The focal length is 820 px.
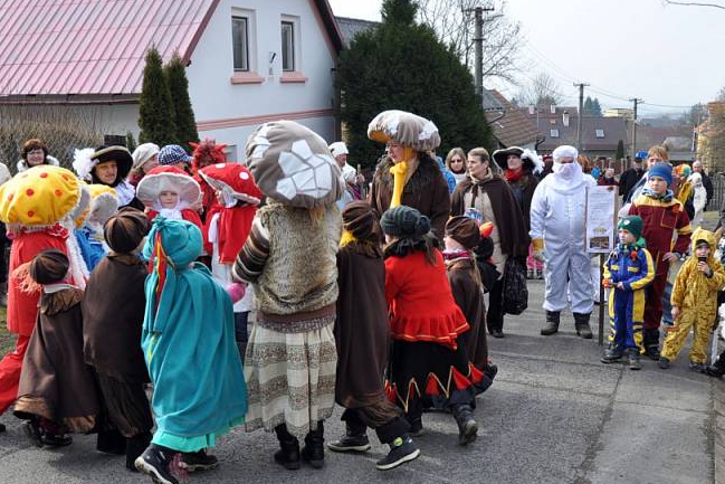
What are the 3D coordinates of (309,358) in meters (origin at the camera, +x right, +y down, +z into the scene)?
(-0.29, 0.64, 4.51)

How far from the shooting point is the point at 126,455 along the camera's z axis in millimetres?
4750

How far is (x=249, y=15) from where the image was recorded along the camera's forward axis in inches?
708

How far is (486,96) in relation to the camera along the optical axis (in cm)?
4959

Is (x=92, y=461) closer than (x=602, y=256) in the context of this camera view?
Yes

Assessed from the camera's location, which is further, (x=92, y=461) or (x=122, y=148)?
(x=122, y=148)

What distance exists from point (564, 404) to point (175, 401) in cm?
307

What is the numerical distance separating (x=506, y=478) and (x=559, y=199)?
12.4 ft

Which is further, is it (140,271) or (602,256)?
(602,256)

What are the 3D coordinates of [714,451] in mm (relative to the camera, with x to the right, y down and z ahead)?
(2254, 1338, 5273)

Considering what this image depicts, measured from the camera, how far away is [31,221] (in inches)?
197

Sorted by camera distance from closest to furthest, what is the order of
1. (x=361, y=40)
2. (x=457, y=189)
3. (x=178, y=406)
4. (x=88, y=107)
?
(x=178, y=406), (x=457, y=189), (x=88, y=107), (x=361, y=40)

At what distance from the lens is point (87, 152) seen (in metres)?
6.85

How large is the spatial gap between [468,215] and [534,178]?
1448mm

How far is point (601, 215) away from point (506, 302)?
121cm

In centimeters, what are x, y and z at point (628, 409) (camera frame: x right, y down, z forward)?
(194, 122, 599)

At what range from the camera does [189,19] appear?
52.1ft

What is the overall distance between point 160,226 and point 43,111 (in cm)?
1105

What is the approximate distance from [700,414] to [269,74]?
14642 millimetres

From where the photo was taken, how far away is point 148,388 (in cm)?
601

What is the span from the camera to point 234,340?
179 inches

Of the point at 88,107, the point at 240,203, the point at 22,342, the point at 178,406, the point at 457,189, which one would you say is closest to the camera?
the point at 178,406

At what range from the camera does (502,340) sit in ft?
26.1
